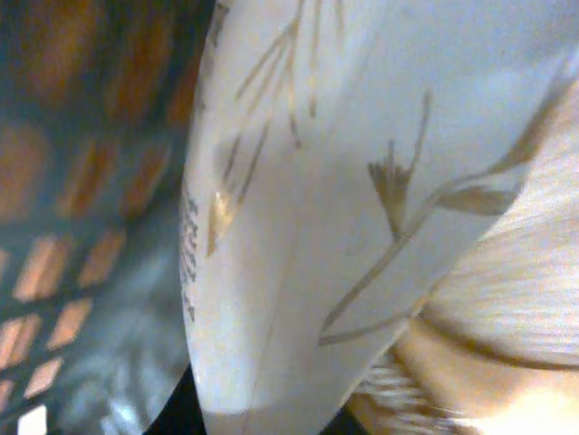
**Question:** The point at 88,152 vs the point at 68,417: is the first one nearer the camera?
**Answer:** Yes

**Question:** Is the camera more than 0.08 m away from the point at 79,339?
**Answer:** Yes

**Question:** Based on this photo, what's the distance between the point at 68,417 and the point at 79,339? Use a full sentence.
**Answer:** From the point at 68,417 to the point at 79,339 it is 0.055 m.

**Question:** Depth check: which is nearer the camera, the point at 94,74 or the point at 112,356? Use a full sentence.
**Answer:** Between the point at 94,74 and the point at 112,356, the one more in the foreground is the point at 94,74.

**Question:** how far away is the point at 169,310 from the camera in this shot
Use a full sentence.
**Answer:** Looking through the camera, the point at 169,310 is about 0.170 m away.

